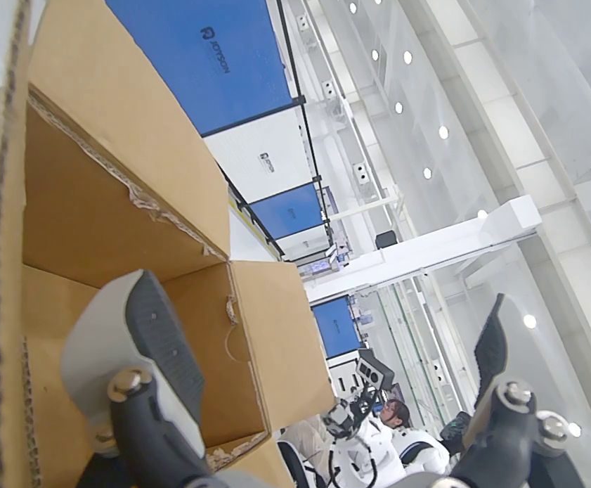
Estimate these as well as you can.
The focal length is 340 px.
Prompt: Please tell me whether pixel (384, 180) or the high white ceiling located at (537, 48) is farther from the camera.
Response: Pixel (384, 180)

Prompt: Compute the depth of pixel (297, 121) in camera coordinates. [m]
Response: 3.21 m

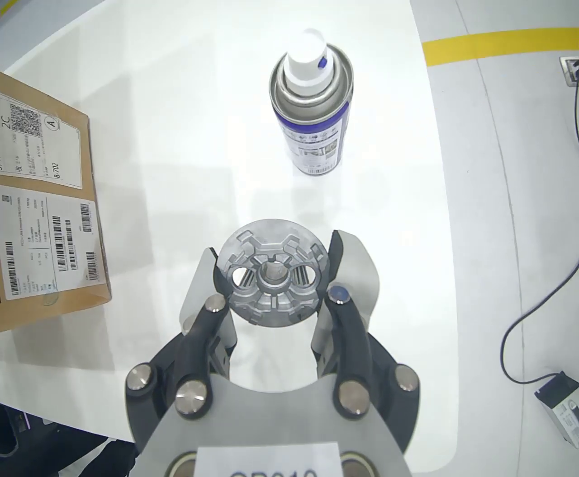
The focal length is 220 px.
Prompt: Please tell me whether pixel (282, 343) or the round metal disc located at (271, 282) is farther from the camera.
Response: Pixel (282, 343)

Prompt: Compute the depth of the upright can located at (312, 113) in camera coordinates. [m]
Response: 0.11 m

